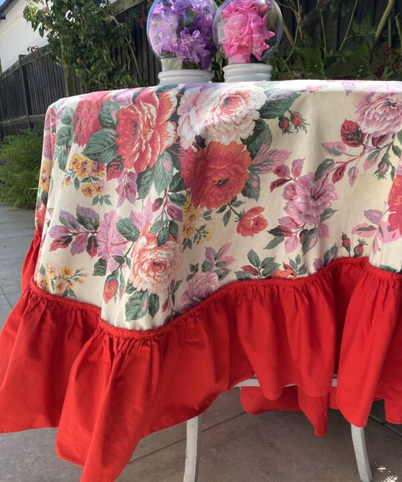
<question>how long is the thing, the white ceramic vase at pixel 247,72
A rough figure will do.</question>
<answer>0.1 m.</answer>
<question>Depth estimate for the white ceramic vase at pixel 247,72, please.
1: 3.3 m
2: 1.3 m
3: 2.1 m
4: 0.8 m</question>
<answer>2</answer>
